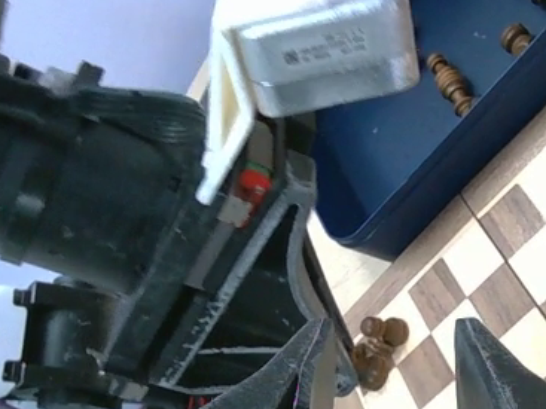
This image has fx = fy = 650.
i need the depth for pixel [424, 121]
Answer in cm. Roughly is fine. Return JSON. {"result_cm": 42}
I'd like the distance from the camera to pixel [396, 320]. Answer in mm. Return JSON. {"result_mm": 356}
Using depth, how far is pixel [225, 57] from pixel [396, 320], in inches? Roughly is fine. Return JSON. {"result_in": 9}
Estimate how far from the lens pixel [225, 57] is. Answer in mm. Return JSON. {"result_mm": 159}
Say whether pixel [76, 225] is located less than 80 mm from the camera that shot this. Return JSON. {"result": false}
